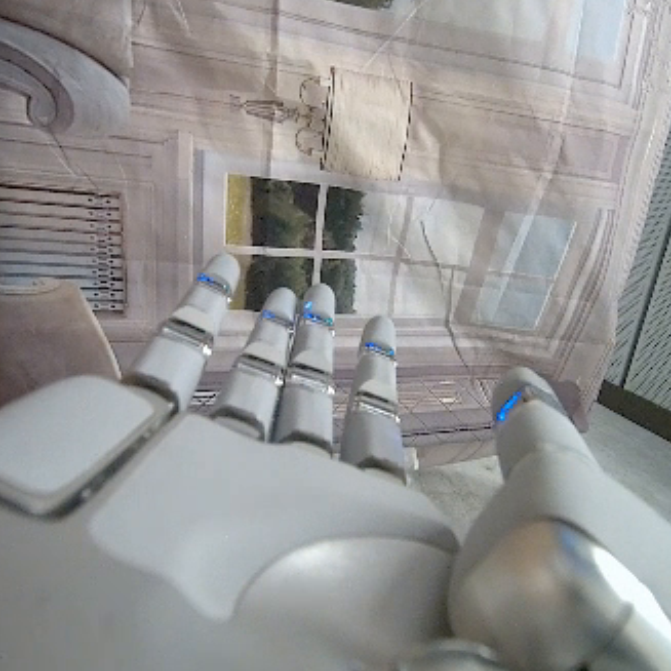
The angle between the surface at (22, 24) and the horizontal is 87 degrees.
